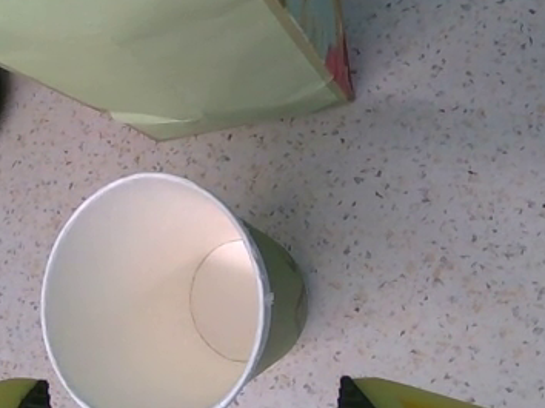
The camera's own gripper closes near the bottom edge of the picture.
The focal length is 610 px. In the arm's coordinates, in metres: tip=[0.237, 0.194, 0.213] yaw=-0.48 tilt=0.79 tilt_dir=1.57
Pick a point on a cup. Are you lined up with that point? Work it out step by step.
Cup: at (160, 300)
Spot straight below the gripper: (383, 347)
Error right in the picture ≈ -0.096 m
Error up in the picture ≈ 0.022 m
Picture right, in the arm's axes = (cos(yaw), sin(yaw)) = (cos(-0.48), sin(-0.48)) = (0.887, -0.462)
Picture up, in the arm's axes = (-sin(yaw), cos(yaw)) = (0.462, 0.887)
Move = error right · picture right + error up · picture up = -0.096 · (0.887, -0.462) + 0.022 · (0.462, 0.887) = (-0.075, 0.064) m
Goal = tip + move = (0.237, 0.194) + (-0.075, 0.064) = (0.162, 0.258) m
Length of the move = √((-0.075)² + 0.064²) = 0.099 m
Lined up (within 0.02 m)? 0.099 ≥ 0.02, so no
